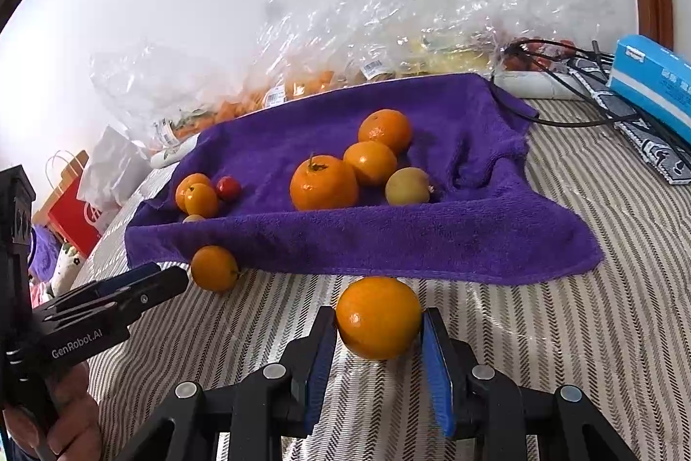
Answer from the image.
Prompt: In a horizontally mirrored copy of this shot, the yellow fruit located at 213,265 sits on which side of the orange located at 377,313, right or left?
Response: right

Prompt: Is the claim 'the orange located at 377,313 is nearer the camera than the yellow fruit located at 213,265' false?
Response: no

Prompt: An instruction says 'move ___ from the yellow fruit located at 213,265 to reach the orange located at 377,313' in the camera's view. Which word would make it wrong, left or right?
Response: left

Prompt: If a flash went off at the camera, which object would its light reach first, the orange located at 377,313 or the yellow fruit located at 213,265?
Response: the orange

